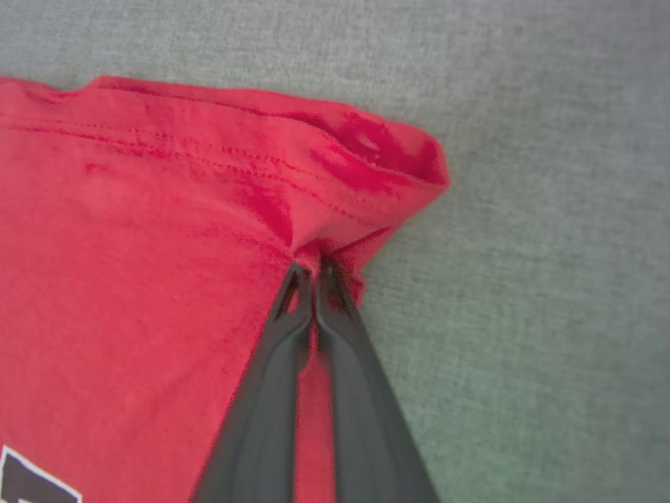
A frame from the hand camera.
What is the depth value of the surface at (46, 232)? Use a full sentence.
Along the camera's viewing axis, the surface at (46, 232) is 5.0 inches out.

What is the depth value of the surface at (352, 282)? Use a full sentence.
Along the camera's viewing axis, the surface at (352, 282) is 4.3 inches out.

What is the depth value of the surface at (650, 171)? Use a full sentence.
Along the camera's viewing axis, the surface at (650, 171) is 3.8 inches out.

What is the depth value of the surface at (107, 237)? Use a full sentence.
Along the camera's viewing axis, the surface at (107, 237) is 4.8 inches out.

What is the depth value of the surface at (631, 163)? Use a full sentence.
Along the camera's viewing axis, the surface at (631, 163) is 3.8 inches out.

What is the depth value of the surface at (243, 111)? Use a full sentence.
Along the camera's viewing axis, the surface at (243, 111) is 4.4 inches out.

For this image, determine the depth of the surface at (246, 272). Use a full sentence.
The distance between the lens and the surface at (246, 272) is 4.6 inches.

